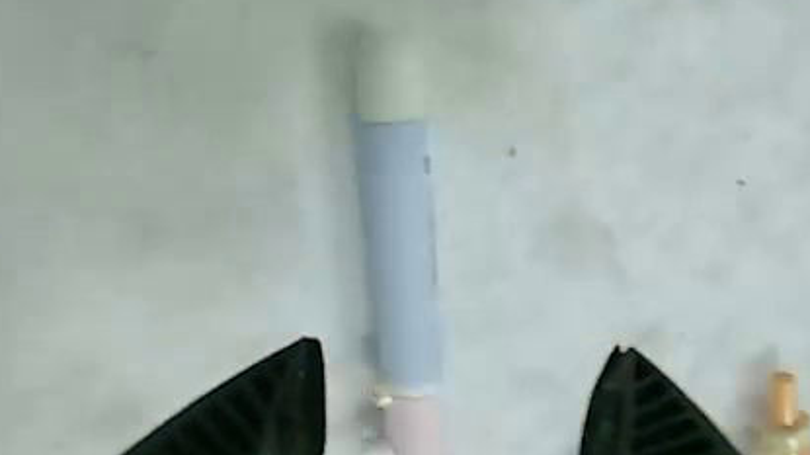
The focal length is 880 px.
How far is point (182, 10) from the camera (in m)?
0.154
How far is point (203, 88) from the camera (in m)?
0.157
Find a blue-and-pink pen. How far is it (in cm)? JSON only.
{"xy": [393, 153], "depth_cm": 16.2}
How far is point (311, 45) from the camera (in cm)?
15.9
